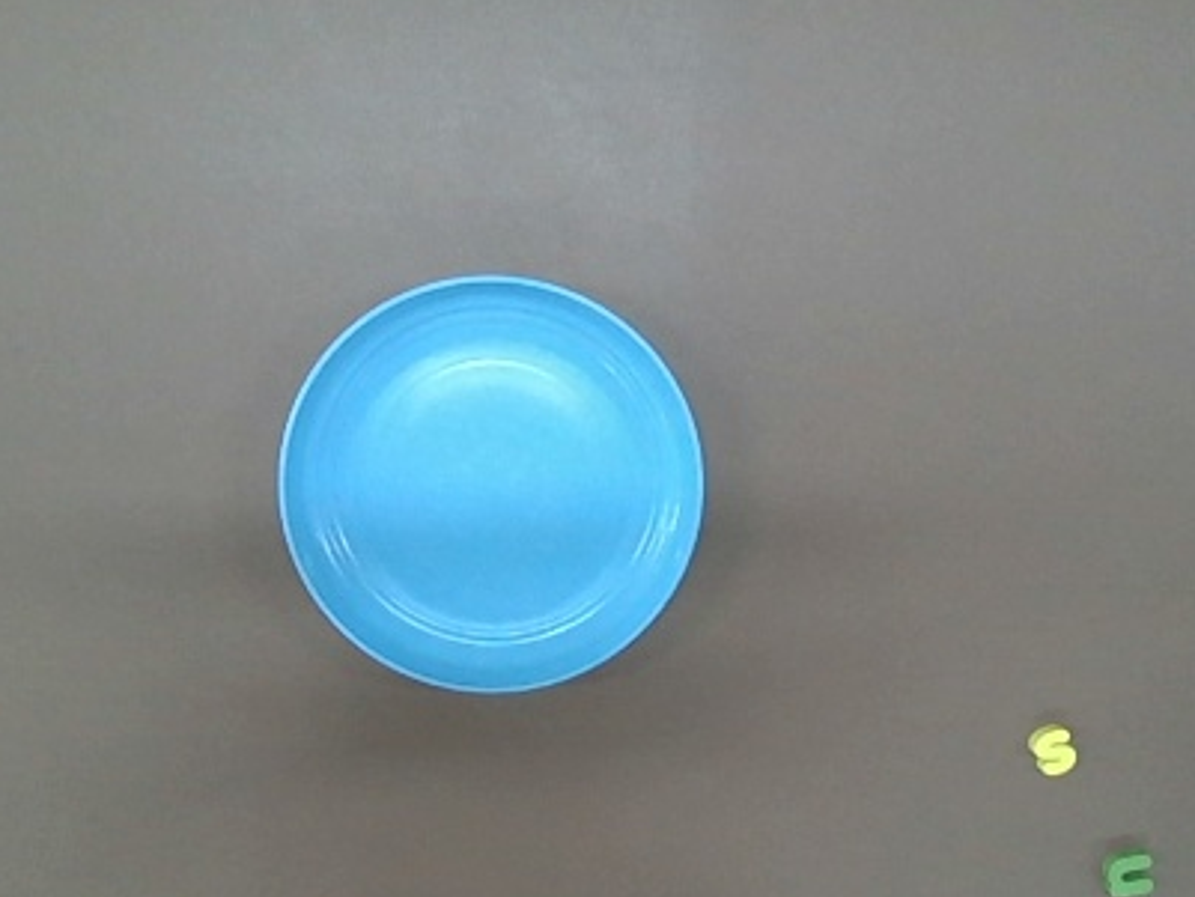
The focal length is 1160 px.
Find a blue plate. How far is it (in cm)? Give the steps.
Location: (487, 457)
Edges: (281, 484), (701, 484)
Size in pixels = 701 - 281 = 420 px
True size ≈ 19.7 cm
Distance from the camera = focal length · true size / size in pixels = 1160 · 19.7 / 420 = 54.4 cm
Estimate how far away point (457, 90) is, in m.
0.532
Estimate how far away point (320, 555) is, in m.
0.549
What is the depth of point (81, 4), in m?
0.518
